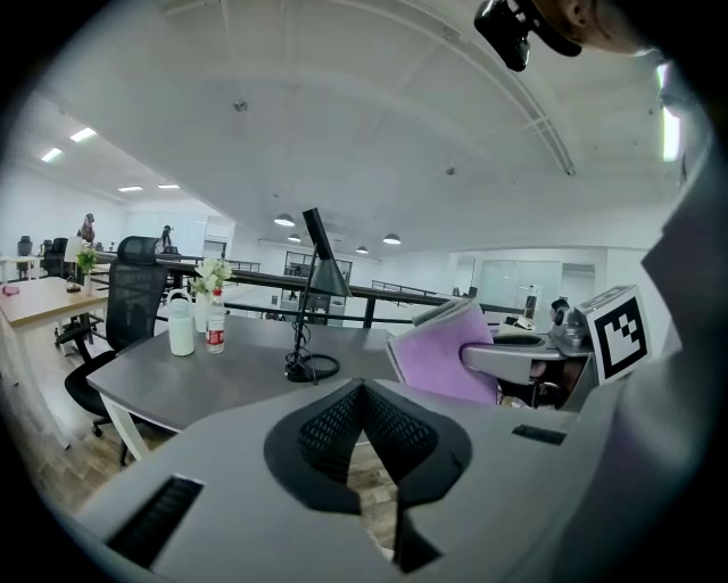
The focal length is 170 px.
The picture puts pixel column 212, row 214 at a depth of 375 cm.
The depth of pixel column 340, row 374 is 56 cm.
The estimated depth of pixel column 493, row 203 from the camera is 292 cm.
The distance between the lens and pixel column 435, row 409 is 6 cm.
